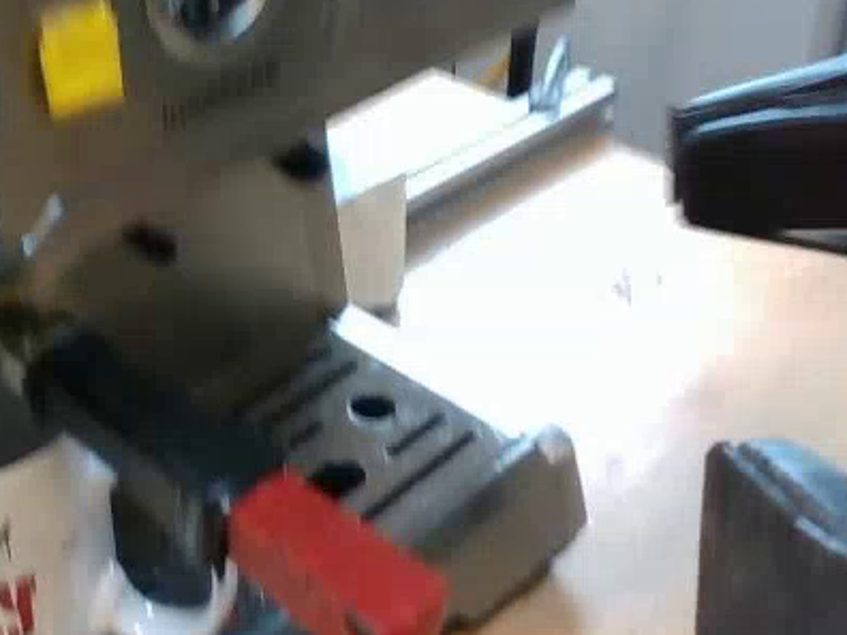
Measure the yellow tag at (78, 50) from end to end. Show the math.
Actual span ~ 2.4 cm
Edge pixels: (72, 1), (86, 111)
Span in the image = sqrt((86 - 72)**2 + (111 - 1)**2) = 111 px
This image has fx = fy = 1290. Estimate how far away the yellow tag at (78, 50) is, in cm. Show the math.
Depth = focal length * actual span / span in the image = 1290 * 2.4 / 111 = 27.9 cm
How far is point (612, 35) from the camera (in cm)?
132.4
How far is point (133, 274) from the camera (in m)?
0.468
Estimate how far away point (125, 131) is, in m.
0.298
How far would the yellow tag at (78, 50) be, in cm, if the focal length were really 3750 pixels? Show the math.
Depth = focal length * actual span / span in the image = 3750 * 2.4 / 111 = 81.1 cm
